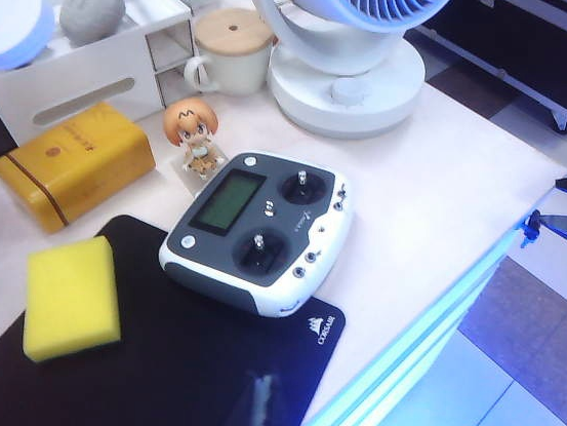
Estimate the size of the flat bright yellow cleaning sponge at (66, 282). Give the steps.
Actual size ≈ 10.1 cm
Edge pixels: (63, 245), (73, 353)
Size in the image = √((73 − 63)² + (353 − 245)²) = 108 px
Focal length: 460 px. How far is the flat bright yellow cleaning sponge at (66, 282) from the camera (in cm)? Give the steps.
Distance from the camera = focal length × actual size ÷ size in the image = 460 × 10.1 ÷ 108 = 43.0 cm
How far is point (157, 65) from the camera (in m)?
0.576
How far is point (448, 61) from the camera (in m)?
2.054
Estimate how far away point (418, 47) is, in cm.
211.1
